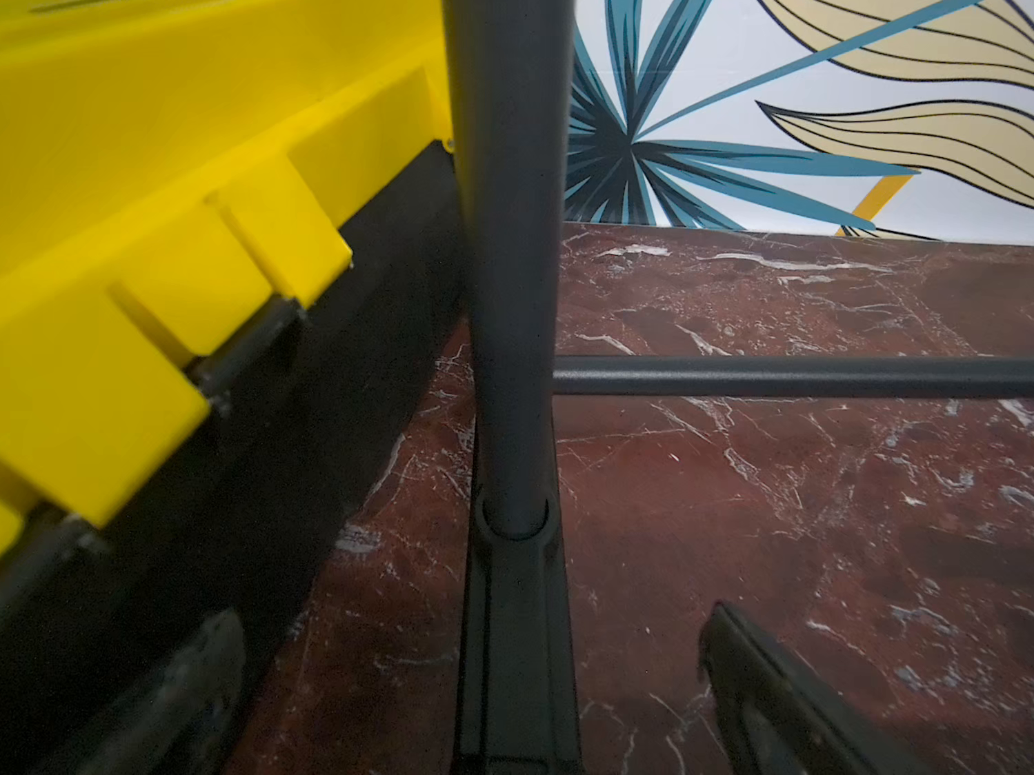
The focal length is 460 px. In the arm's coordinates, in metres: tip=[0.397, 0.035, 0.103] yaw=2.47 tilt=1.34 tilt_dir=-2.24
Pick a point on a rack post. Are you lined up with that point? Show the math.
Rack post: pixel (513, 235)
Going straight down, the gripper lands at: (474, 708)
Gap right in the image ≈ 0.008 m
Gap up in the image ≈ 0.042 m
Image right, in the arm's axes = (cos(yaw), sin(yaw)) = (cos(2.47), sin(2.47)) = (-0.783, 0.622)
Image up, in the arm's axes = (-sin(yaw), cos(yaw)) = (-0.622, -0.783)
Move = gap right * image right + gap up * image up = 0.008 * (-0.783, 0.622) + 0.042 * (-0.622, -0.783) = (-0.032, -0.028) m
New position = tip + move = (0.397, 0.035) + (-0.032, -0.028) = (0.365, 0.007) m
Length of the move = sqrt((-0.032)^2 + (-0.028)^2) = 0.043 m
Lined up (within 0.02 m)? 0.043 >= 0.02, so no
